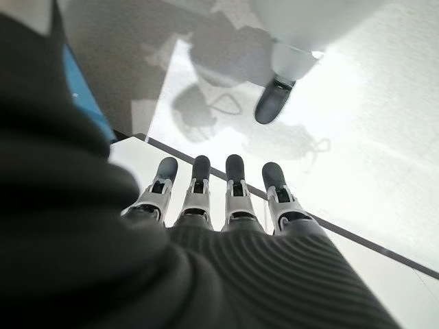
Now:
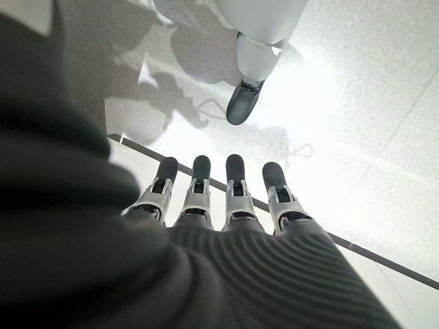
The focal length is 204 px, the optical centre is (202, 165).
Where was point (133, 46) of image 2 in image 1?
[161, 46]
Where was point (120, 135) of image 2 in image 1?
[145, 134]
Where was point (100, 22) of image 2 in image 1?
[129, 22]
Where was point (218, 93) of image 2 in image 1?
[247, 92]
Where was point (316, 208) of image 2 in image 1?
[350, 212]
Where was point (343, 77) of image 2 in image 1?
[385, 74]
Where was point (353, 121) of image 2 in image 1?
[395, 121]
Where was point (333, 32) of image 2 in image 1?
[375, 26]
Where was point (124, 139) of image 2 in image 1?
[149, 139]
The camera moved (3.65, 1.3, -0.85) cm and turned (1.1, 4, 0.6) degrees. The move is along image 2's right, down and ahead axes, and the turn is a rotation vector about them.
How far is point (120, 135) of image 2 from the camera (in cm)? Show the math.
Match in image 1: (145, 134)
Lens distortion: small
Corrected for the turn = (145, 134) rotated by (-1.1, -4, -0.6) degrees = (129, 138)
Parallax in x = 129 - 120 = 9 px, too small to triangulate
Estimated depth ≈ 65.5 cm
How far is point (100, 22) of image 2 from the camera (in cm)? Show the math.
Match in image 1: (129, 22)
Lens distortion: small
Corrected for the turn = (129, 22) rotated by (-1.1, -4, -0.6) degrees = (112, 25)
Parallax in x = 112 - 100 = 12 px
Pixels from centre = 112 - 202 = -90 px
Depth = (focal length × move right - pixels from centre × move ahead) / parallax = (204 × 3.65 - (-90) × (-0.85)) / 12 = (744.6 - 76.5) / 12 = 668.1 / 12 = 55.7 cm
